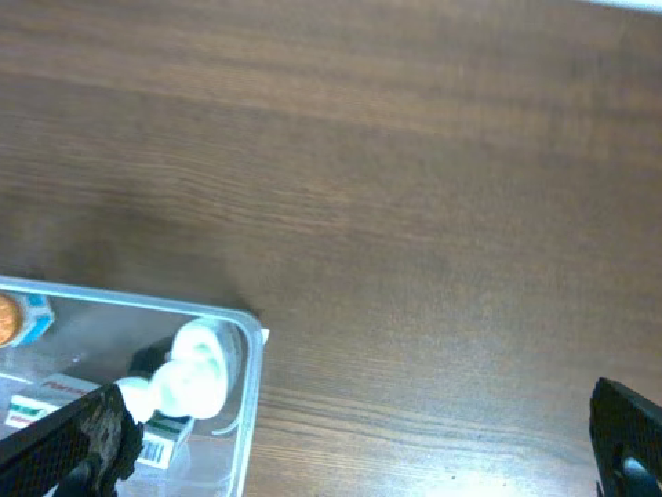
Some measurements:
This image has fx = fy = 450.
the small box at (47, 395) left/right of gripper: left
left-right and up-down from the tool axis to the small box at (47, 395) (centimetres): 22.2 to the left; 16.8 down
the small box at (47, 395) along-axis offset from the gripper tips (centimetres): 18.3
